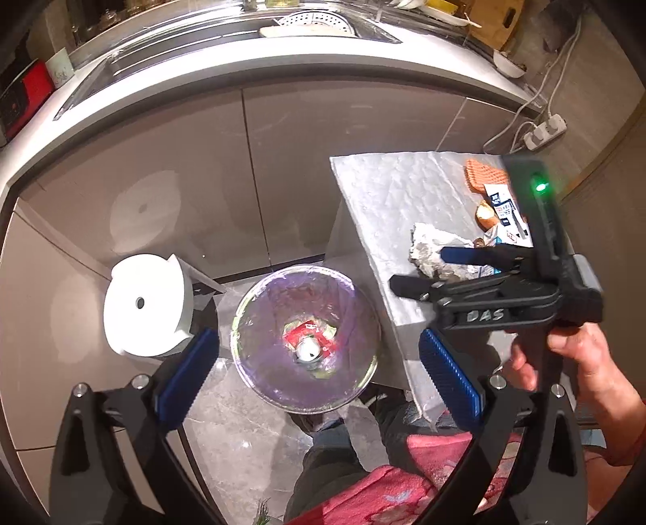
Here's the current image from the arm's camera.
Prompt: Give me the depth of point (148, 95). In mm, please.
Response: 225 millimetres

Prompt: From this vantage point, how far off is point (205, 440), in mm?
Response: 747 millimetres

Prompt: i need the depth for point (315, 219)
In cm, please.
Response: 71.9 centimetres

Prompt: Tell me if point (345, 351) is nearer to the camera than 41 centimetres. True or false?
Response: false

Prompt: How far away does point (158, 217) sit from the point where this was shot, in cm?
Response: 48.4 centimetres

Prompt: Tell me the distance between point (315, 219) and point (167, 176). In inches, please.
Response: 17.0 inches

